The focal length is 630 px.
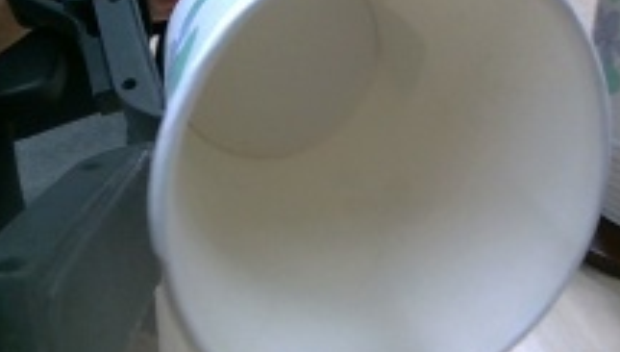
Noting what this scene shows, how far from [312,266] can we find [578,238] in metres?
0.050

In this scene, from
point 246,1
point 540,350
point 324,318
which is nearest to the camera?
point 246,1

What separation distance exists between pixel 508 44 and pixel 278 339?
0.205 feet

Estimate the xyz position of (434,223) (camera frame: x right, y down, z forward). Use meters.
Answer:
(0.025, 0.009, 0.126)

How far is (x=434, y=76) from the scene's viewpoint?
0.422 ft

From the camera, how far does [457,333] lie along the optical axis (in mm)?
110

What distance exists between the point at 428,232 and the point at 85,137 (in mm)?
1562

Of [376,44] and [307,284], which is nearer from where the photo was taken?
[307,284]

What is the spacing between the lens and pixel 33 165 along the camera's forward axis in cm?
152.5

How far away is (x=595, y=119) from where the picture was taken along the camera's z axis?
0.095 meters

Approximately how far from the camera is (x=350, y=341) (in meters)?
0.111

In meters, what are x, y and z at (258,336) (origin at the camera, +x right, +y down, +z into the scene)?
(-0.008, 0.026, 0.103)

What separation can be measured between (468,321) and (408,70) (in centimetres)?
5.5

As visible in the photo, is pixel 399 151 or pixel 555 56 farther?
pixel 399 151

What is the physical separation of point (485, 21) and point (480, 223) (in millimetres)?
39

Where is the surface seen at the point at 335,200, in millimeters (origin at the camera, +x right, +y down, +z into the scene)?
(6, 5, 140)

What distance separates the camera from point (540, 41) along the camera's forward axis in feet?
0.315

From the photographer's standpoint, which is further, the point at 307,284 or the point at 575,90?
the point at 307,284

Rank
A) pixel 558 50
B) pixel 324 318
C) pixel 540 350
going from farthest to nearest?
pixel 540 350, pixel 324 318, pixel 558 50

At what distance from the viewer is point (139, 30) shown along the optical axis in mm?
134

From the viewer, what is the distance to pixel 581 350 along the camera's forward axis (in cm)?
23.5

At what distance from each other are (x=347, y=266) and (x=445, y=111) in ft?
0.123

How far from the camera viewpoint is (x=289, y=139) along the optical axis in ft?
0.499
